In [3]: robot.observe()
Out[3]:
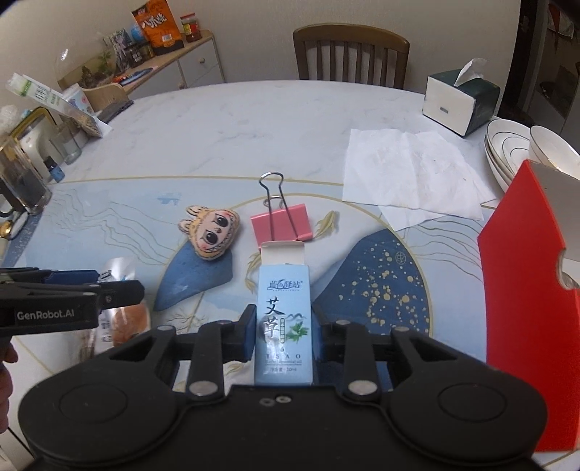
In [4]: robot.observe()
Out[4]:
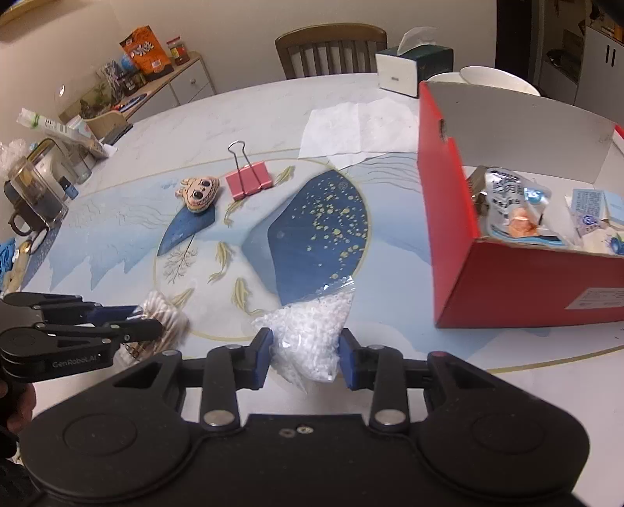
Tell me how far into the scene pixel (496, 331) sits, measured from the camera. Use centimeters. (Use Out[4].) 19.5 centimetres.
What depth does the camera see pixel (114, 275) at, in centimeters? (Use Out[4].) 32.2 centimetres.
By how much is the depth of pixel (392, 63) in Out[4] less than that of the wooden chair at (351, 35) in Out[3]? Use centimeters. 37.4 centimetres.
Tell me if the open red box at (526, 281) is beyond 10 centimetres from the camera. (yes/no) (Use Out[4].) Yes.
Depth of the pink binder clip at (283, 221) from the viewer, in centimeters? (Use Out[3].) 24.5 centimetres.
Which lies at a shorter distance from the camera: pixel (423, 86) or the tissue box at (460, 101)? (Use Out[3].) The tissue box at (460, 101).
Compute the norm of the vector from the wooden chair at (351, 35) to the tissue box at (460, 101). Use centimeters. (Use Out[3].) 76.4 centimetres.
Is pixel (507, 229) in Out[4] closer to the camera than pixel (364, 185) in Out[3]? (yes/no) Yes.
